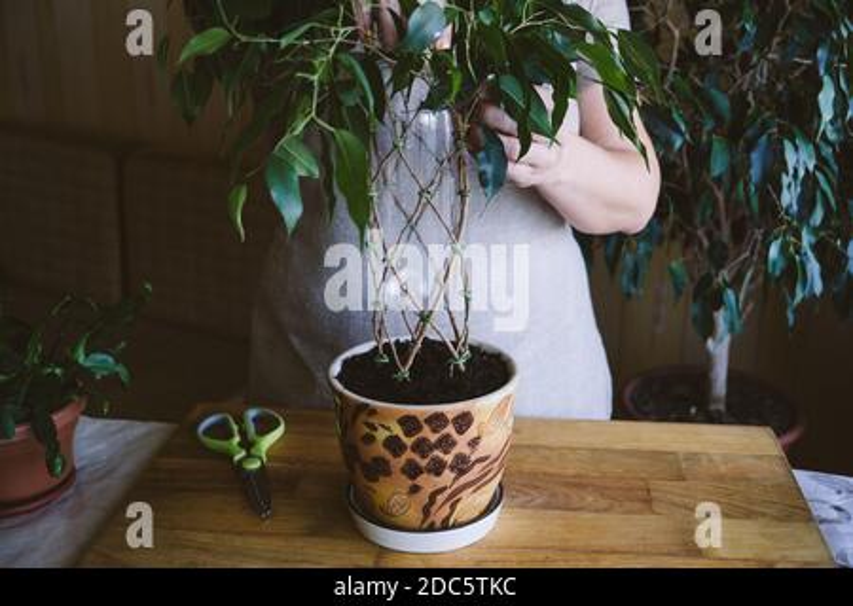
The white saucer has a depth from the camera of 163 cm.
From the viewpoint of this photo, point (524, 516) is 170 cm away.
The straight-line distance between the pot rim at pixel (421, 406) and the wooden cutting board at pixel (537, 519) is 22 cm.
